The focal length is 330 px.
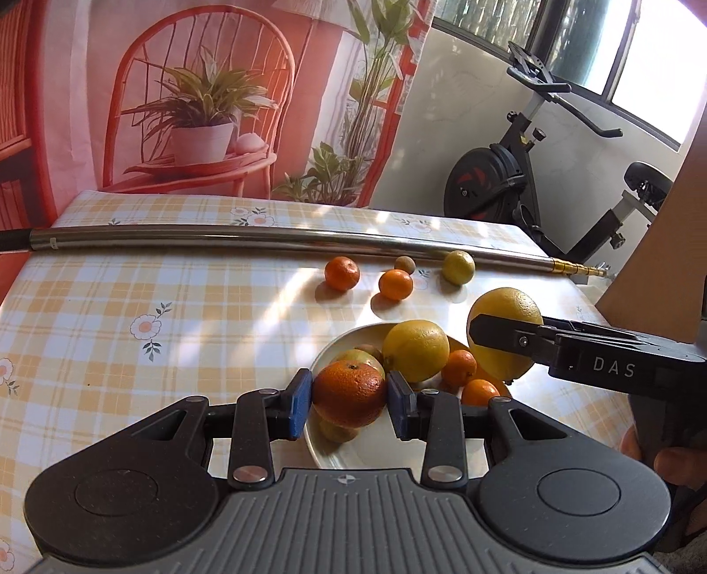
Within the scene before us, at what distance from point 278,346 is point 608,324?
0.602 metres

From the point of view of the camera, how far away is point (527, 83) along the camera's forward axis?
0.769m

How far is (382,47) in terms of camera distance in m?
0.717

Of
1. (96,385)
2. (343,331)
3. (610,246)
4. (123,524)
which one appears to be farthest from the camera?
(610,246)

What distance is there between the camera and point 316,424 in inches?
8.77

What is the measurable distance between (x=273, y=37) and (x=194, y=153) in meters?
0.290

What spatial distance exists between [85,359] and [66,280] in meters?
0.121

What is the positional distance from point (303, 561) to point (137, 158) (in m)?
0.656

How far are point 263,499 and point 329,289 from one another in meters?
0.317

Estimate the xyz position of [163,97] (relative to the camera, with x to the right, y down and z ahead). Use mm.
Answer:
(-324, -356, 436)

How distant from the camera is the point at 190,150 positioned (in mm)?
553

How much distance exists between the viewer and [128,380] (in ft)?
0.725

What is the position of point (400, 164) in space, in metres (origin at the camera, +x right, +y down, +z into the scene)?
(0.258, -0.652, 1.494)

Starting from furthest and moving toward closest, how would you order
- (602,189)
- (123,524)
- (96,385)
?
(602,189)
(96,385)
(123,524)

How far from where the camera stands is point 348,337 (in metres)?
0.285

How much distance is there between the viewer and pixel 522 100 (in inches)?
51.14

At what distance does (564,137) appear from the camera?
1.102 meters

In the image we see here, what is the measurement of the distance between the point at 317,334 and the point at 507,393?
192 mm

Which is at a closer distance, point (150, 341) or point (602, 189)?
point (150, 341)

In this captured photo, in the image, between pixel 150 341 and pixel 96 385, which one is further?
pixel 150 341

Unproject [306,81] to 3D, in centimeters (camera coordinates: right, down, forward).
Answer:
(-9.4, -50.6, 64.6)

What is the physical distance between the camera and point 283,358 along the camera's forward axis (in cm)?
28.3

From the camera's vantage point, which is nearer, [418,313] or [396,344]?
[396,344]
